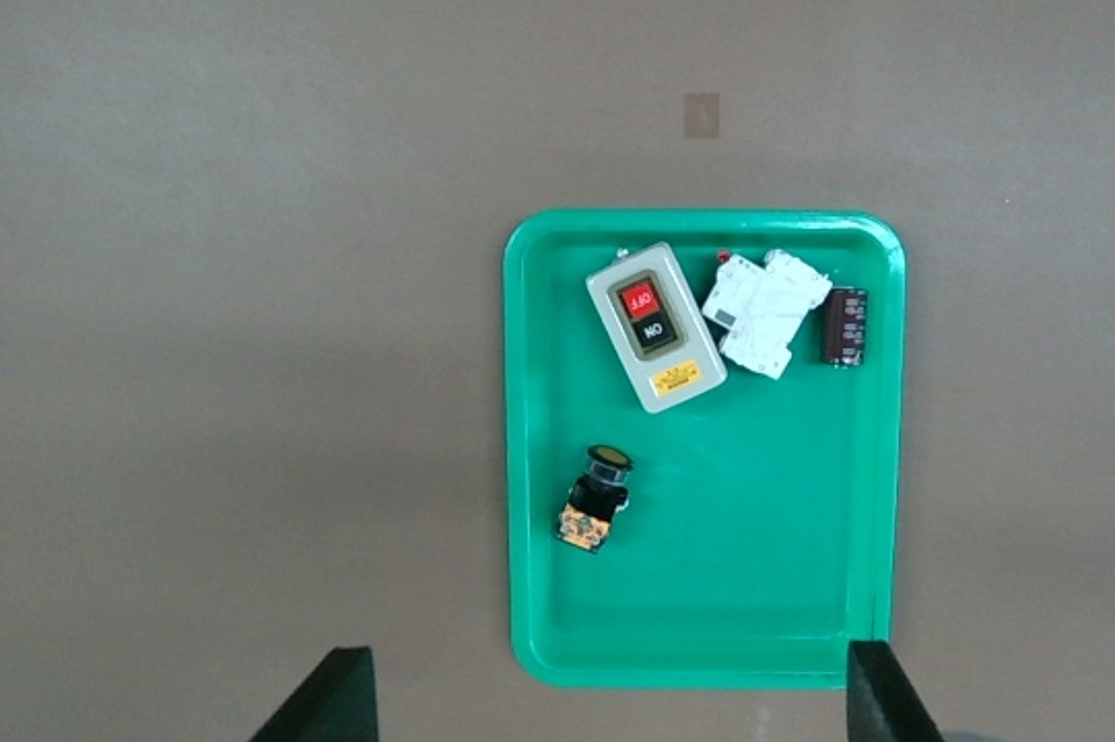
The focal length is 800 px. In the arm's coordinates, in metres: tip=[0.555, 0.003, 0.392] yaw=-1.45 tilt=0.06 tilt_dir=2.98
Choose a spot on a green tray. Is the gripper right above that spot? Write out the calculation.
Green tray: at (738, 574)
Spot straight below the gripper: (659, 374)
Gap right in the image ≈ 0.053 m
Gap up in the image ≈ -0.155 m
Image right, in the arm's axes = (cos(yaw), sin(yaw)) = (cos(-1.45), sin(-1.45)) = (0.121, -0.993)
Image up, in the arm's axes = (-sin(yaw), cos(yaw)) = (0.993, 0.121)
Move = gap right × image right + gap up × image up = 0.053 × (0.121, -0.993) + (-0.155) × (0.993, 0.121) = (-0.148, -0.071) m
Target = tip + move = (0.555, 0.003) + (-0.148, -0.071) = (0.407, -0.068) m
Distance to move = √((-0.148)² + (-0.071)²) = 0.164 m
Lined up (within 0.02 m)? 0.164 ≥ 0.02, so no
